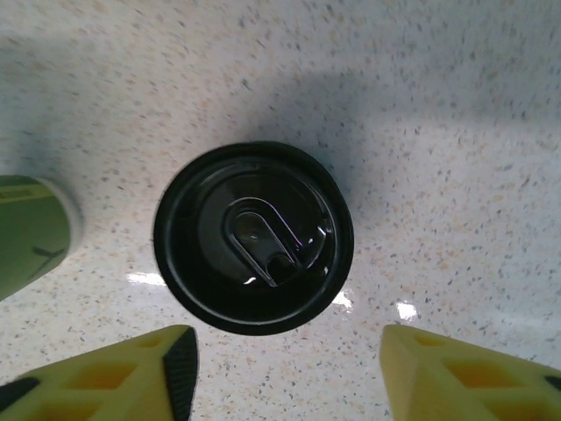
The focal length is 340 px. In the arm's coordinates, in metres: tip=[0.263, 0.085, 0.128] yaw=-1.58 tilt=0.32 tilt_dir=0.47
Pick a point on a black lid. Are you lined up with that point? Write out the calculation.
Black lid: at (254, 225)
Where the gripper would land: (308, 258)
Error right in the picture ≈ -0.029 m
Error up in the picture ≈ 0.014 m
Picture right, in the arm's axes = (cos(yaw), sin(yaw)) = (cos(-1.58), sin(-1.58)) = (-0.009, -1.000)
Picture up, in the arm's axes = (-sin(yaw), cos(yaw)) = (1.000, -0.009)
Move = error right × picture right + error up × picture up = -0.029 × (-0.009, -1.000) + 0.014 × (1.000, -0.009) = (0.014, 0.029) m
Goal = tip + move = (0.263, 0.085) + (0.014, 0.029) = (0.277, 0.114) m
Distance to move = √(0.014² + 0.029²) = 0.032 m
Lined up (within 0.02 m)? 0.032 ≥ 0.02, so no
